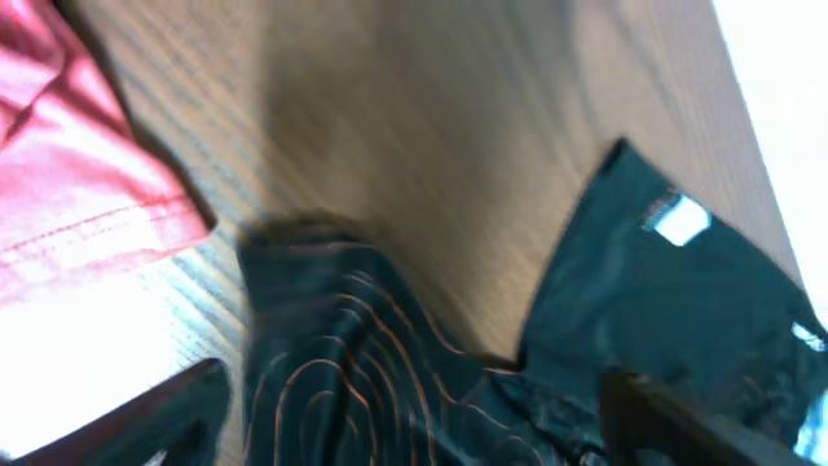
Operator: how much do we shift the wrist sideways to center the fingers on the fabric seen at [665, 303]
(Unit: centimeters) A rough figure will do.
Robot: right 19 centimeters
Operator: Given the gripper's current pointing direction, how far ahead of the fingertips is the fabric seen at [665, 303]? (Unit: centimeters) A rough figure will do.
Robot: roughly 19 centimeters
